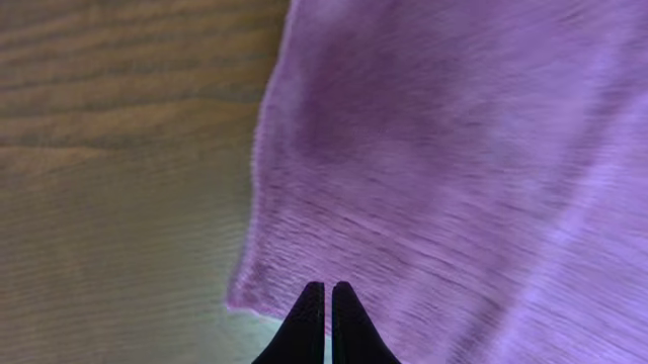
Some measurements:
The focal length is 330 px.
**Please compute the straight-line distance between the cloth near (455, 152) and the point at (617, 234). Use meters.**
About 0.085 m

**Distance of the cloth near (455, 152) from camera < 0.1 m?**
No

**Estimate how far from the lens the point at (466, 201) is. Use meters.**
About 0.155 m

**Could you estimate how far the point at (264, 198) is from the camera (meters)?**
About 0.161 m

**In three-dimensional space, how far apart are the point at (466, 201) and the point at (44, 275) (meters)?**
About 0.221 m

**Can you tell how far the point at (44, 275) is from the camera (meters)?**
About 0.173 m

**Is it more than 0.062 m from the camera to the point at (437, 70)?**
Yes

**What is the distance between the camera and the point at (617, 234) (meters)?**
About 0.152 m

